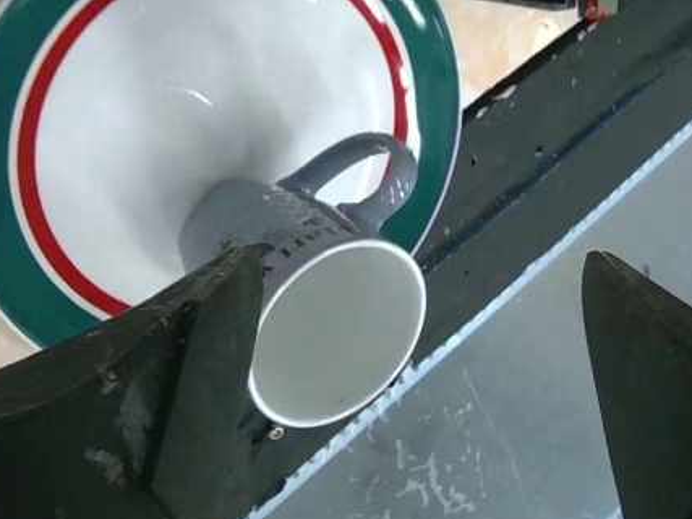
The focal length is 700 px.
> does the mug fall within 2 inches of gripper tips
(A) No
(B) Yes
A
